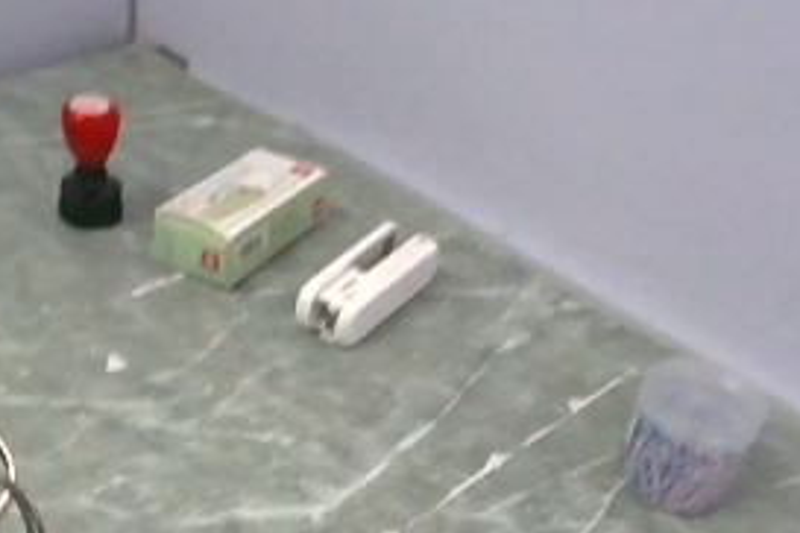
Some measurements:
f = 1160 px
- What's the z-distance of the white stapler from the camera? Roughly is fine. Tell me briefly.
- I'd estimate 67 cm.
- Tell me if the white stapler would slide into a 6 cm opening without touching the sides. True or false?
- True.
